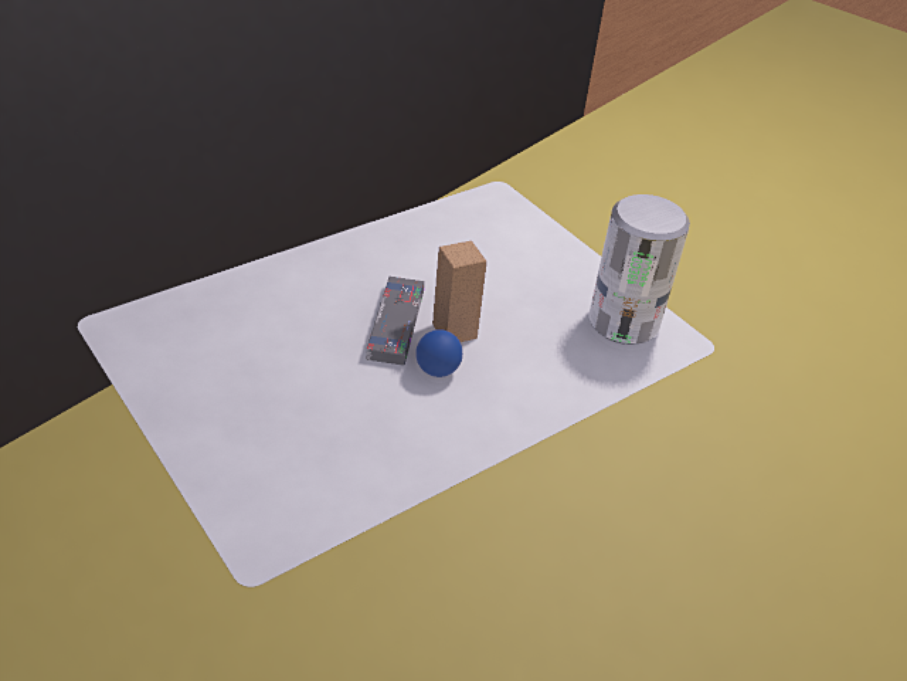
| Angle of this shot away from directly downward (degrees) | 49° |
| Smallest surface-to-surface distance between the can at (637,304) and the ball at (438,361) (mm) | 135 mm |
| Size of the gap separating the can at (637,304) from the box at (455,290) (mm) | 107 mm |
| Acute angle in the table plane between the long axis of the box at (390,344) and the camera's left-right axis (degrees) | 82° |
